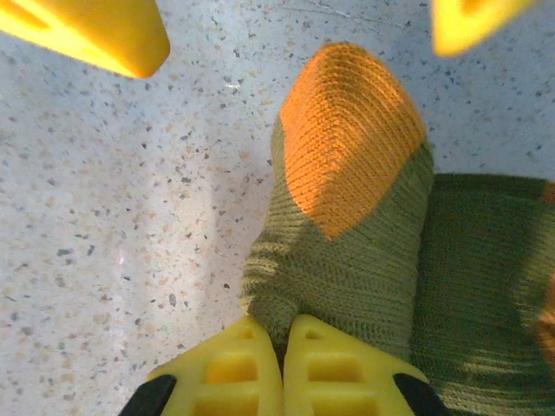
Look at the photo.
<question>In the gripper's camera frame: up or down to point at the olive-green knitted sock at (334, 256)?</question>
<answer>up</answer>
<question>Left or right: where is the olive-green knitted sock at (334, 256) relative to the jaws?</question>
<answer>right</answer>
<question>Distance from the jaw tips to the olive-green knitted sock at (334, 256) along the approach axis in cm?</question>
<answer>1.1</answer>
